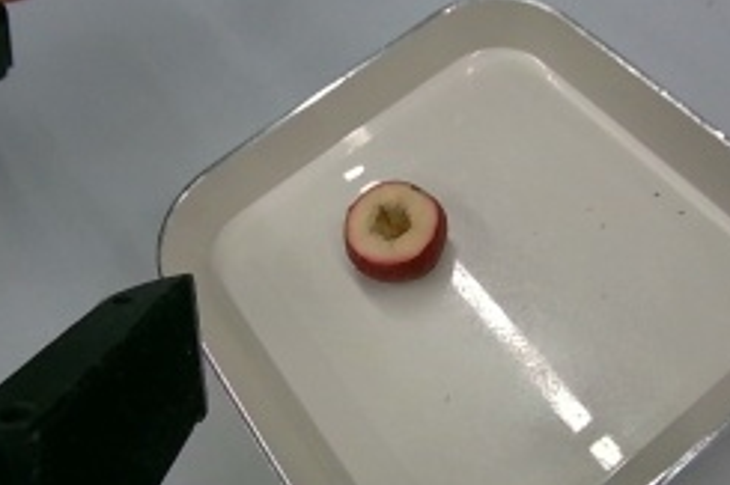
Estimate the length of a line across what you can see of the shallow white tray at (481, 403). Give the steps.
Actual size ≈ 15.1 cm
Opposite edges: (269, 453), (726, 140)
Apparent size = sqrt((726 - 269)^2 + (453 - 140)^2) = 554 px
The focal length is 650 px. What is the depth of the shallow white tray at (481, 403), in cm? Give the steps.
Depth = focal length * actual size / apparent size = 650 * 15.1 / 554 = 17.7 cm
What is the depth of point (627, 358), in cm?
17.4
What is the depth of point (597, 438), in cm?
16.6
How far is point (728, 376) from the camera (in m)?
0.167
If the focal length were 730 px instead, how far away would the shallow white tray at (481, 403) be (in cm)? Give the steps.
Depth = focal length * actual size / apparent size = 730 * 15.1 / 554 = 19.9 cm
